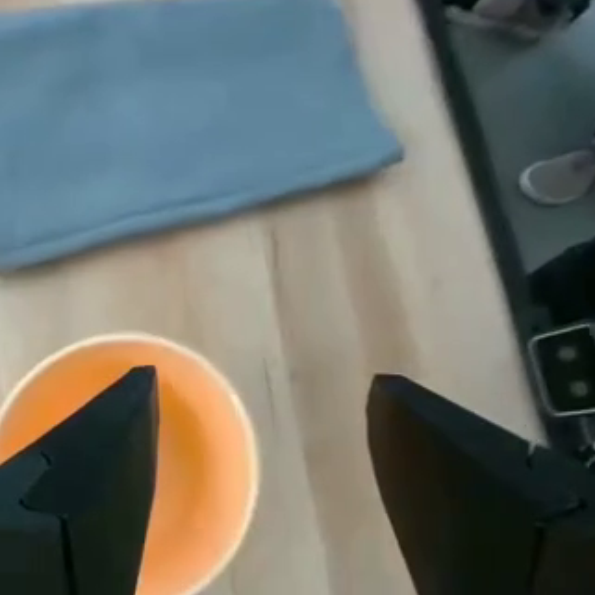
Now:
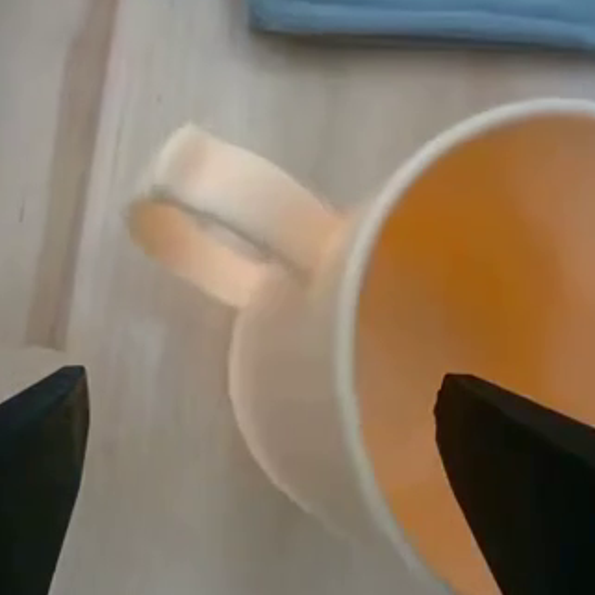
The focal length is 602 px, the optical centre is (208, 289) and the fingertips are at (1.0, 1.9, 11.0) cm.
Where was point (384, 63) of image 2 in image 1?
[92, 260]
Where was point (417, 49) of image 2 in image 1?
[113, 244]
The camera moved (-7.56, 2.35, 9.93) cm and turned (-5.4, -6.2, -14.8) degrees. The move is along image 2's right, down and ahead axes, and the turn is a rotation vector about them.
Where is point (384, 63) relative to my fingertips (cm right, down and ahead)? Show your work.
Match in image 1: (92, 260)
Lens distortion: small
Corrected for the turn = (92, 260) rotated by (5.4, 6.2, 14.8) degrees = (175, 184)
Disparity in x = 175 - 384 = -209 px
Pixels from centre = 175 - 208 = -33 px
Depth = (focal length × move right - pixels from centre × move ahead) / disparity = (602 × (-7.56) - (-33) × 9.93) / (-209) = (-4551.12 - (-327.69)) / (-209) = -4223.43 / (-209) = 20.2 cm
Right of the camera = (x - centre x) × depth / focal length = (384 - 208) × 20.2 / 602 = 5.9 cm
Down from the camera = (y - centre y) × depth / focal length = (63 - 289) × 20.2 / 602 = -7.6 cm
Offset = (right, down, depth) - fingertips = (5.9, -7.6, 20.2) - (1.0, 1.9, 11.0) = (4.9, -9.5, 9.2) cm
Would the fingertips close on that exact spot? no
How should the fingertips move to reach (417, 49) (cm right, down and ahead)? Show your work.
Match in image 1: (113, 244)
Lens distortion: small
Corrected for the turn = (113, 244) rotated by (5.4, 6.2, 14.8) degrees = (199, 173)
Disparity in x = 199 - 417 = -218 px
Pixels from centre = 199 - 208 = -9 px
Depth = (focal length × move right - pixels from centre × move ahead) / disparity = (602 × (-7.56) - (-9) × 9.93) / (-218) = (-4551.12 - (-89.37)) / (-218) = -4461.75 / (-218) = 20.5 cm
Right of the camera = (x - centre x) × depth / focal length = (417 - 208) × 20.5 / 602 = 7.1 cm
Down from the camera = (y - centre y) × depth / focal length = (49 - 289) × 20.5 / 602 = -8.2 cm
Offset = (right, down, depth) - fingertips = (7.1, -8.2, 20.5) - (1.0, 1.9, 11.0) = (6.1, -10.1, 9.5) cm
Would the fingertips close on that exact spot? no
